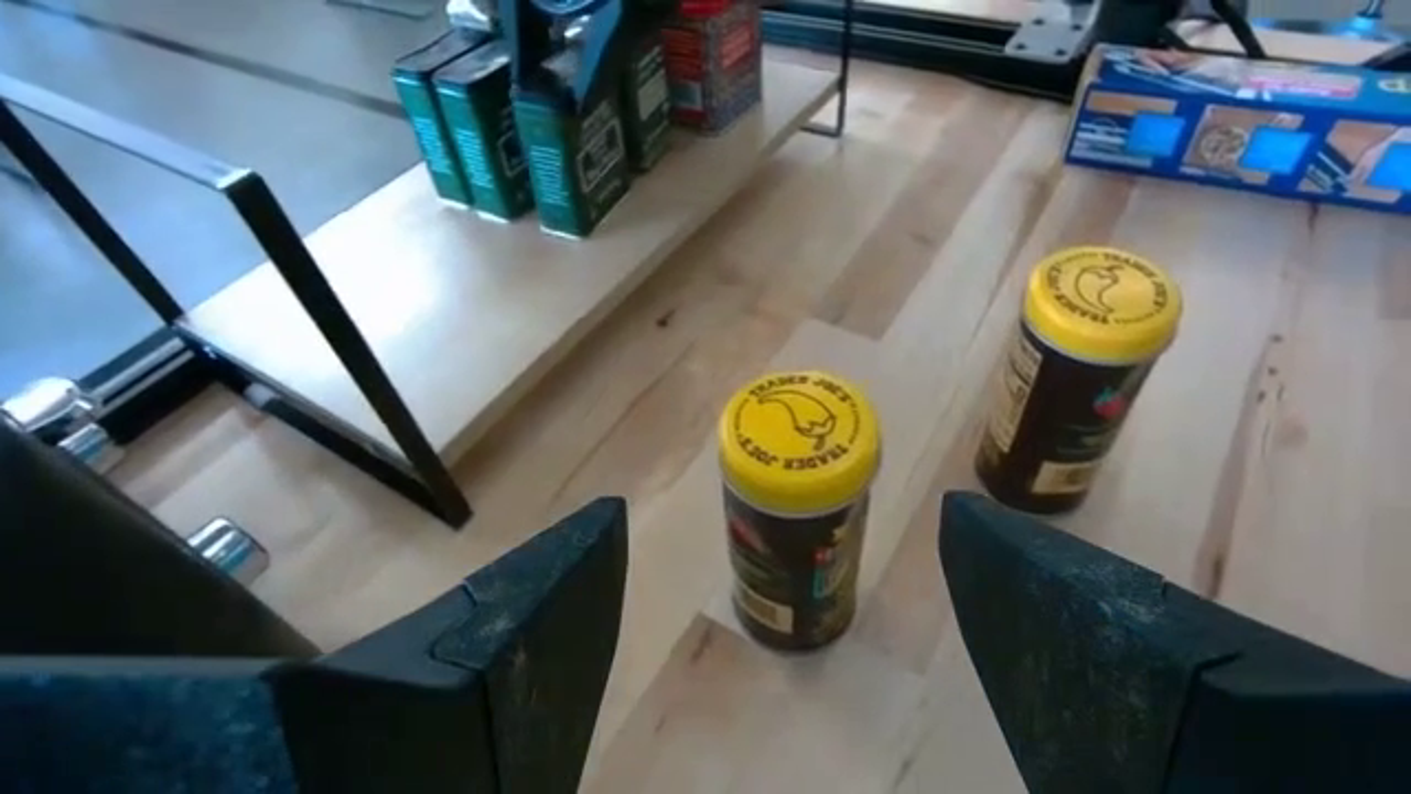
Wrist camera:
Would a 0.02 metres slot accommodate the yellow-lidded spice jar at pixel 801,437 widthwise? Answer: No
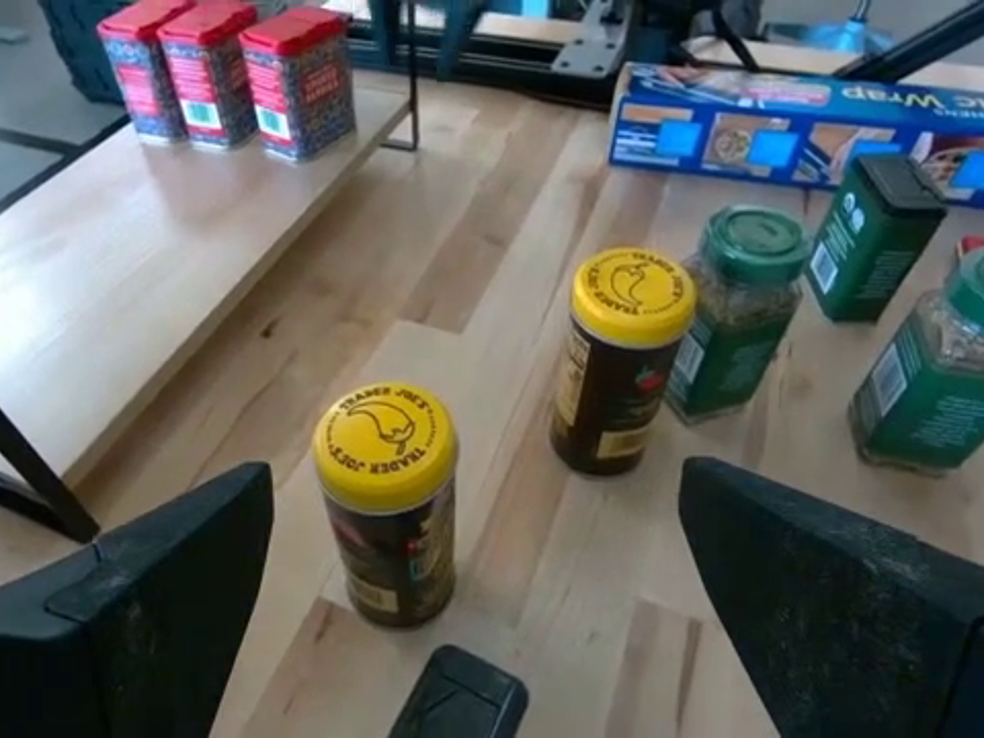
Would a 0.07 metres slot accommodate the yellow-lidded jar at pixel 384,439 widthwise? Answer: Yes
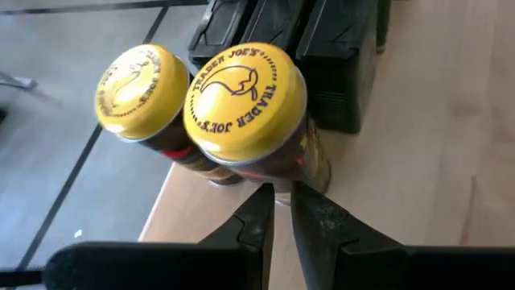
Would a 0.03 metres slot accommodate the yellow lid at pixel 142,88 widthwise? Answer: No
